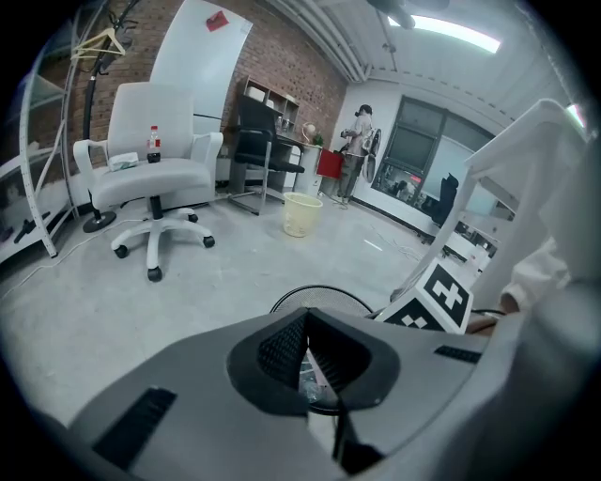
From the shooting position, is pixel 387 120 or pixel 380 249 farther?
pixel 387 120

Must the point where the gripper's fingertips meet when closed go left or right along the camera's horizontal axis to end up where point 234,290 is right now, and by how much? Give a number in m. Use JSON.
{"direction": "left", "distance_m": 0.275}

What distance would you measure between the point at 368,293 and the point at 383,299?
0.09 m

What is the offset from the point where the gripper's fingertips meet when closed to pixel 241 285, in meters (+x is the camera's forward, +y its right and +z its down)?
(0.433, -0.256, 0.129)

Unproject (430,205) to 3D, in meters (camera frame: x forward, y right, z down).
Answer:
(2.198, 2.504, -0.694)

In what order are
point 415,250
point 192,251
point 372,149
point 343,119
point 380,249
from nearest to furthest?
point 192,251 < point 380,249 < point 415,250 < point 372,149 < point 343,119

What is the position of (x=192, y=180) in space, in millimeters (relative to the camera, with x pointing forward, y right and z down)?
(421, -398, -217)

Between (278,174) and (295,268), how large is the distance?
154.7 cm

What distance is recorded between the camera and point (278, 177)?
1833 millimetres

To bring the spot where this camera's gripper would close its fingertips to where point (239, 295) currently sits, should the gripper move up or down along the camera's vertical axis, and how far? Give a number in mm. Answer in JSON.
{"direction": "down", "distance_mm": 157}

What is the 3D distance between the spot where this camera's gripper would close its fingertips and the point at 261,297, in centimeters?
47.6

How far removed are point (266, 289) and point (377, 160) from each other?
3.05 m

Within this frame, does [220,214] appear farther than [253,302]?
Yes

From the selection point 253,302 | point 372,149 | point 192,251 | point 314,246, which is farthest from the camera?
point 372,149

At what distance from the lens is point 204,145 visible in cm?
50.4

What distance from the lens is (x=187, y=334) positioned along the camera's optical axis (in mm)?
316

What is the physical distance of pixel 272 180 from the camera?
1.90m

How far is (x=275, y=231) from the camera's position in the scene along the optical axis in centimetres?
97.4

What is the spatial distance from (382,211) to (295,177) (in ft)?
6.06

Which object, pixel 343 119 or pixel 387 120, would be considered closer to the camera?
pixel 387 120

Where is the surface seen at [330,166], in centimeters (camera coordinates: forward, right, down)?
(205.1, 42.6, -115.0)

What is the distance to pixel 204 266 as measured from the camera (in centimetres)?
55.7

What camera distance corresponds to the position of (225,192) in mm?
1367

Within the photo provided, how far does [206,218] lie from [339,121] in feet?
10.43

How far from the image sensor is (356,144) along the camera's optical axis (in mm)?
1824

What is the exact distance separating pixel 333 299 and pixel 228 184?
174.7 cm

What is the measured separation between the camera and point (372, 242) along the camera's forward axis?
4.139ft
